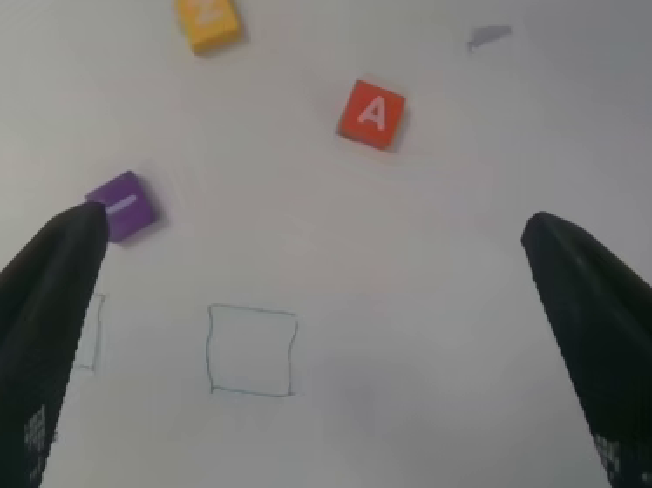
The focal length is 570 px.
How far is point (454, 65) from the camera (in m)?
0.338
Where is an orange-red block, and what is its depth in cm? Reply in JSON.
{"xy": [373, 110], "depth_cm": 31.9}
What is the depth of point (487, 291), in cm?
33.2
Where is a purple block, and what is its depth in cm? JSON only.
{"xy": [122, 194], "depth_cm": 31.0}
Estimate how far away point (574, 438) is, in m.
0.329
